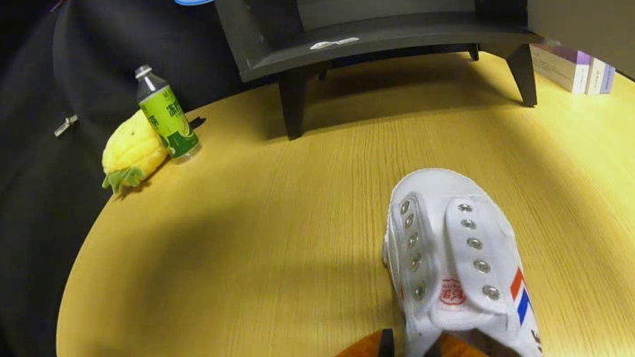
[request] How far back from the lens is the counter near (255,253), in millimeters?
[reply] I'd say 261 millimeters.
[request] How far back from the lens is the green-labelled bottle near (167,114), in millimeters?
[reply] I'd say 427 millimeters.
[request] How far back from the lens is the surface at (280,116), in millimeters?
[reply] I'd say 481 millimeters.
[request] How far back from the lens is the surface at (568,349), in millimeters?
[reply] I'd say 100 millimeters.
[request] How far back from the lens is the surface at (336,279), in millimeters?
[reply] I'd say 211 millimeters.
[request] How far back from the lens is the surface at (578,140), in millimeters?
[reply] I'd say 233 millimeters.
